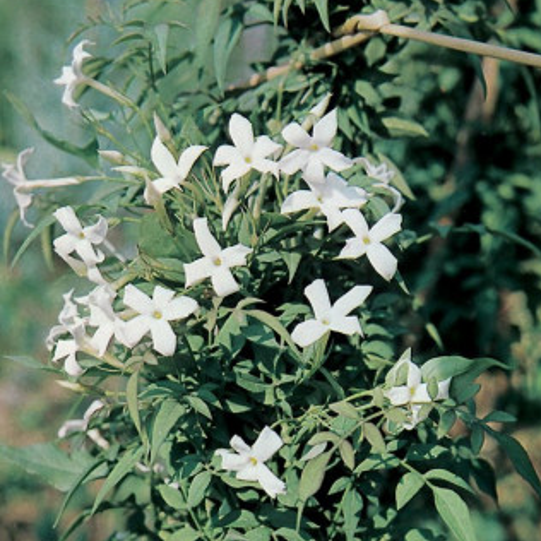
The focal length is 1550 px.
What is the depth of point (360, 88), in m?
0.684
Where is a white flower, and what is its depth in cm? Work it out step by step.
Pixel: (326, 199)
Opposite edges: (283, 202), (367, 196)
Size in the image = sqrt((367 - 283)**2 + (202 - 196)**2) = 84 px
True size ~ 3.2 cm
Depth = focal length * true size / size in the image = 1550 * 3.2 / 84 = 59.0 cm
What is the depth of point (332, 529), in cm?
62.5
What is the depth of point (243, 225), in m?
0.589
